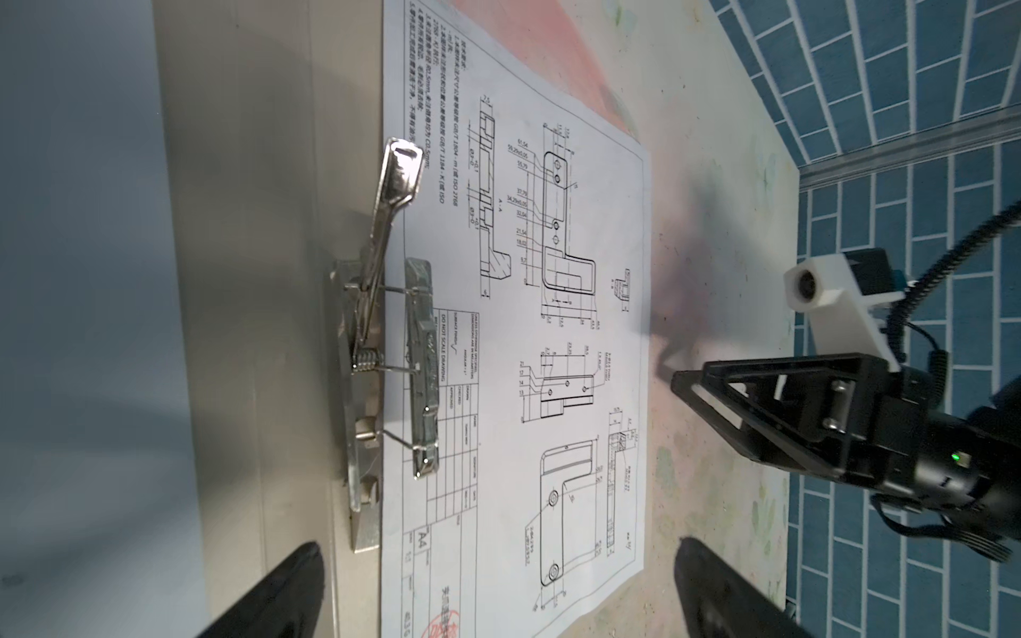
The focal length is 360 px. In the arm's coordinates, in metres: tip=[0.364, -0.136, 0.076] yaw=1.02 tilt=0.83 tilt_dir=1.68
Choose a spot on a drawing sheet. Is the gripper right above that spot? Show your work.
Drawing sheet: at (516, 537)
Where the gripper would land: (389, 484)
Gap right in the image ≈ 0.070 m
Gap up in the image ≈ -0.043 m
Image right, in the arm's axes = (cos(yaw), sin(yaw)) = (cos(1.02), sin(1.02)) = (0.523, 0.852)
Image up, in the arm's axes = (-sin(yaw), cos(yaw)) = (-0.852, 0.523)
Move = gap right × image right + gap up × image up = 0.070 × (0.523, 0.852) + (-0.043) × (-0.852, 0.523) = (0.073, 0.037) m
New position = tip + move = (0.364, -0.136) + (0.073, 0.037) = (0.437, -0.099) m
Length of the move = √(0.073² + 0.037²) = 0.082 m
Lined up (within 0.02 m)? 0.082 ≥ 0.02, so no
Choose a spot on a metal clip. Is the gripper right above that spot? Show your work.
Metal clip: at (356, 277)
Where the gripper would land: (389, 484)
Gap right in the image ≈ -0.014 m
Gap up in the image ≈ 0.075 m
Image right, in the arm's axes = (cos(yaw), sin(yaw)) = (cos(1.02), sin(1.02)) = (0.523, 0.852)
Image up, in the arm's axes = (-sin(yaw), cos(yaw)) = (-0.852, 0.523)
Move = gap right × image right + gap up × image up = -0.014 × (0.523, 0.852) + 0.075 × (-0.852, 0.523) = (-0.071, 0.027) m
New position = tip + move = (0.364, -0.136) + (-0.071, 0.027) = (0.293, -0.109) m
Length of the move = √((-0.071)² + 0.027²) = 0.076 m
Lined up (within 0.02 m)? 0.076 ≥ 0.02, so no
